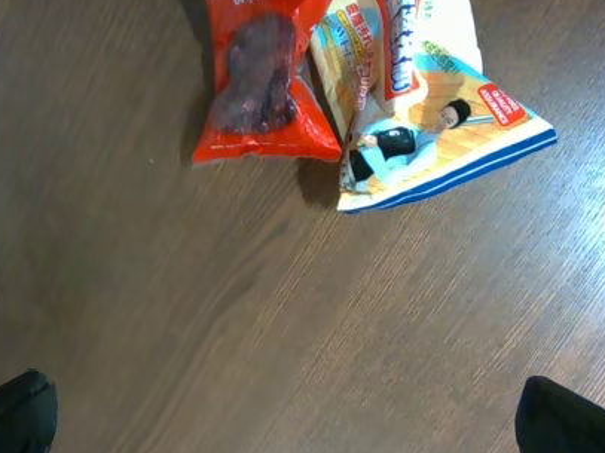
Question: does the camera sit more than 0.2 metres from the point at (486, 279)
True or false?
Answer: true

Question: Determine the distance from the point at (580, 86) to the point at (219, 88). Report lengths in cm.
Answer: 24.9 centimetres

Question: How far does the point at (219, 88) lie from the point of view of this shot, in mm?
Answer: 333 millimetres

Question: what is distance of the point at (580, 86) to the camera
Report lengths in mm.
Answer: 336 millimetres

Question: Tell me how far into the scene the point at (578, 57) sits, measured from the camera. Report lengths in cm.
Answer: 33.3 centimetres

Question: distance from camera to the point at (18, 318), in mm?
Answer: 394 millimetres

